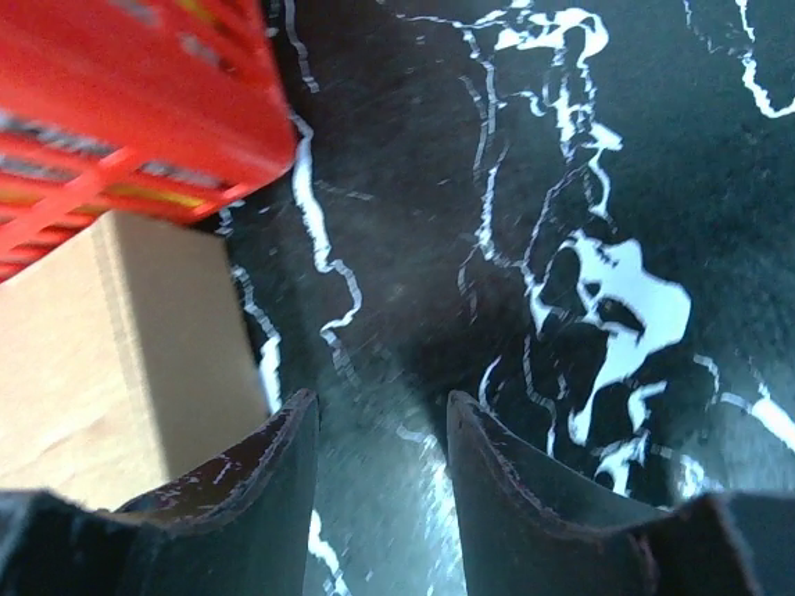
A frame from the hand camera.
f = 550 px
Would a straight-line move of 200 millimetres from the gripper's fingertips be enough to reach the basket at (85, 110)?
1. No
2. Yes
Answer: 2
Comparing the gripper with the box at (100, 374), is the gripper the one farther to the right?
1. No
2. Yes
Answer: 2
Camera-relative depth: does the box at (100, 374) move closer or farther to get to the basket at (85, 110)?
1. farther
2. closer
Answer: 2
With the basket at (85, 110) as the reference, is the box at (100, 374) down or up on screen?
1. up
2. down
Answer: 2
